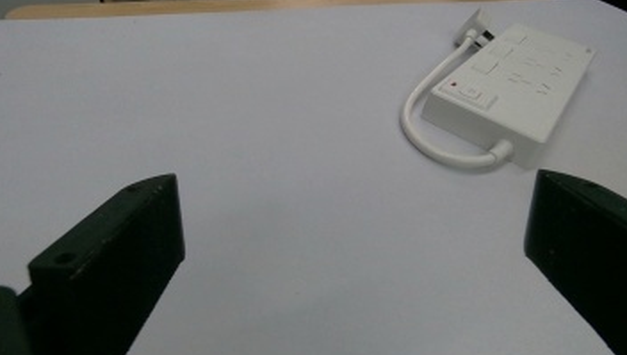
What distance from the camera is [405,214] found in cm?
22.7

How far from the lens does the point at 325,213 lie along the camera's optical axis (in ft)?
0.729

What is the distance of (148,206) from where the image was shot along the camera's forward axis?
8.0cm

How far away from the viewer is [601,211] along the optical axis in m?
0.073

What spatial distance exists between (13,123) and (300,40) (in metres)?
0.249

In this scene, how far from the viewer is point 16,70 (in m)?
0.297

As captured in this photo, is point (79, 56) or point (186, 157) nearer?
point (186, 157)

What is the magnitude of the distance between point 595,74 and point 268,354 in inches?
16.85

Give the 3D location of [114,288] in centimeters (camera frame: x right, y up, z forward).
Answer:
(-3.5, -2.0, 6.9)

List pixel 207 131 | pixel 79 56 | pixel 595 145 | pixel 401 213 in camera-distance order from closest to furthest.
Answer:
1. pixel 401 213
2. pixel 207 131
3. pixel 595 145
4. pixel 79 56

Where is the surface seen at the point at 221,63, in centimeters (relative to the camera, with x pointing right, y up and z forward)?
(-8.0, 9.9, 33.4)

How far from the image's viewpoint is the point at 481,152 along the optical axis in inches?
10.87

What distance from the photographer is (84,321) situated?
0.061 metres

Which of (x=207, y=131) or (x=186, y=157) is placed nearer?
(x=186, y=157)

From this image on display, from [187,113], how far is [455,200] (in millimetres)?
192

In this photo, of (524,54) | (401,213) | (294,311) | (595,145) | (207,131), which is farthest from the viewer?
(524,54)

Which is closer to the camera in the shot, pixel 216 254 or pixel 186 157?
pixel 216 254

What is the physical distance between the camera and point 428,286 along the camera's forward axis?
0.194 meters

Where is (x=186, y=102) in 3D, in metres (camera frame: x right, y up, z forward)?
(-0.095, 0.056, 0.288)

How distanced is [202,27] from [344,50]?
144mm

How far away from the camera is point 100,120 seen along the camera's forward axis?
0.863 feet

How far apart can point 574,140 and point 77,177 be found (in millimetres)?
352

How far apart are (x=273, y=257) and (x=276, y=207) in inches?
1.33
